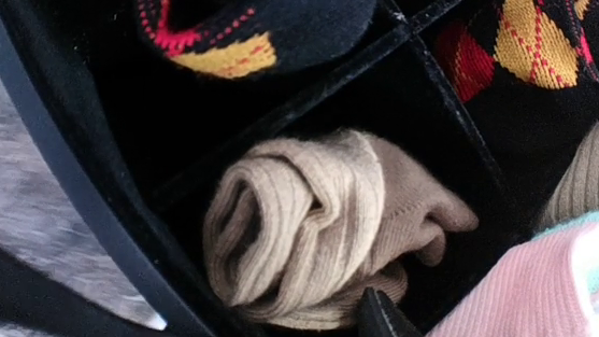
<question>What is the separation between the fingertips and the sock near (311, 221)? Tell me briefly.</question>
<answer>About 3.4 centimeters.</answer>
